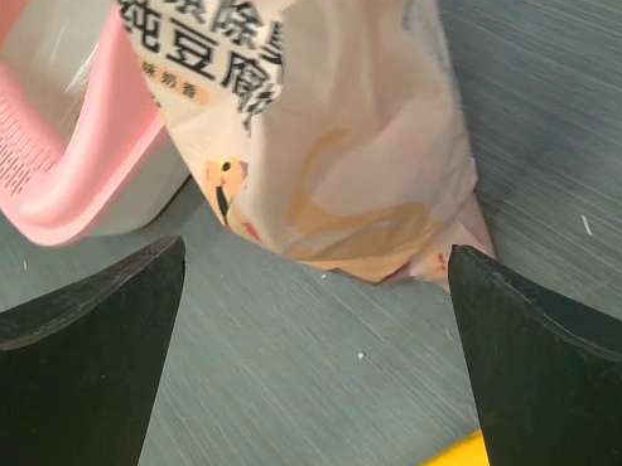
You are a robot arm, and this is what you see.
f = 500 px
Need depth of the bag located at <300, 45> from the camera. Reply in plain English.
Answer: It's about 17 centimeters away.
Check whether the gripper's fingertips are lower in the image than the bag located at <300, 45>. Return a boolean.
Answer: True.
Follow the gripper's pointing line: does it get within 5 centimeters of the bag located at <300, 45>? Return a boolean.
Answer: true
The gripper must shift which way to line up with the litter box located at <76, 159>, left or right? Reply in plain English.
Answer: Left.
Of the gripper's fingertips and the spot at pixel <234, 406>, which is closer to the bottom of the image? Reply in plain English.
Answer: The spot at pixel <234, 406> is closer to the bottom edge than the gripper's fingertips.
